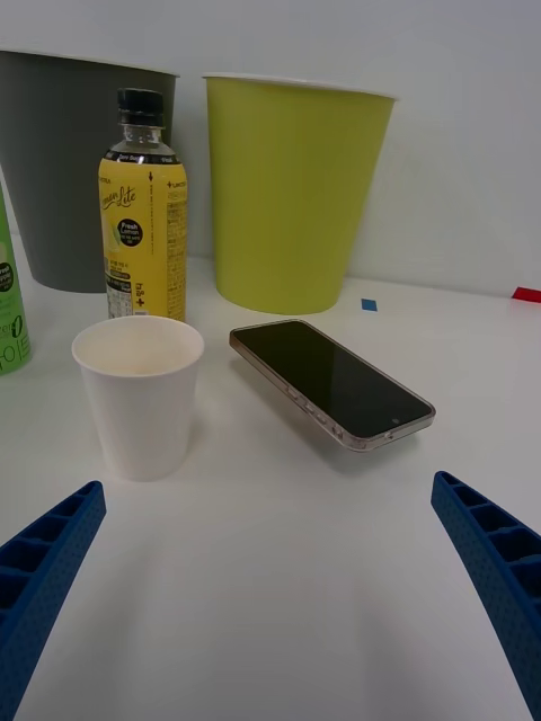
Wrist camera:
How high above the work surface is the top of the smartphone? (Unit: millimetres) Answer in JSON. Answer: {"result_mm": 39}
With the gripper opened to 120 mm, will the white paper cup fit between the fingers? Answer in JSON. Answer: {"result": true}
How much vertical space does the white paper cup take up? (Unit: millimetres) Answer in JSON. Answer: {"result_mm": 82}
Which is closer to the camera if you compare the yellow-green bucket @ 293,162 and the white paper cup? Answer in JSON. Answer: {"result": "white paper cup"}
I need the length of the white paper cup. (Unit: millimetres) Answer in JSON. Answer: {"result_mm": 97}
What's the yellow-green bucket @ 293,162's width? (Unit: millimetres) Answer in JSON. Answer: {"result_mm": 167}
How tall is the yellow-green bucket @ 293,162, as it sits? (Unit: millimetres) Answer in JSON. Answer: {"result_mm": 223}
